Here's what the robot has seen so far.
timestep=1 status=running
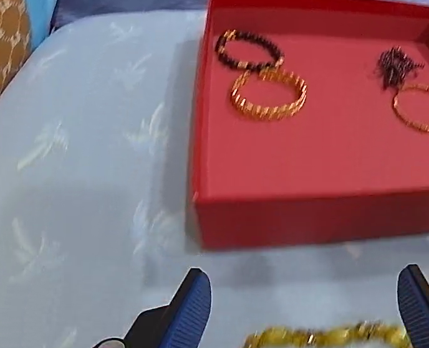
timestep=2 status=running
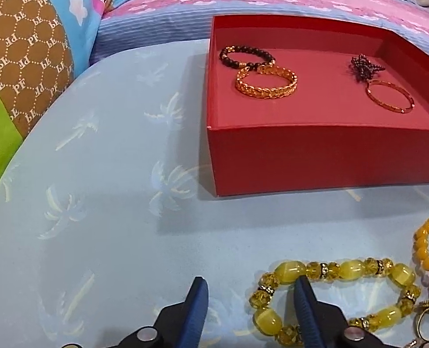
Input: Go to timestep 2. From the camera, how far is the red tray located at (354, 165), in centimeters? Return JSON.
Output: {"value_cm": 13.7}
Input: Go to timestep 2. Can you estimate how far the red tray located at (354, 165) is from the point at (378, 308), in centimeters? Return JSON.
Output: {"value_cm": 7.9}
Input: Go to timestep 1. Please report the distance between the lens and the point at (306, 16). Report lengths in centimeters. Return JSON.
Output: {"value_cm": 34.4}
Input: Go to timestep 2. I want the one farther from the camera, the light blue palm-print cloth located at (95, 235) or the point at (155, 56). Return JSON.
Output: {"value": "point at (155, 56)"}
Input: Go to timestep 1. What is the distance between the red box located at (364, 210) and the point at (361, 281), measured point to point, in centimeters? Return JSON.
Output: {"value_cm": 4.4}
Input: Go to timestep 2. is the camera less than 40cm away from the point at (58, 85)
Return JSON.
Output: {"value": true}
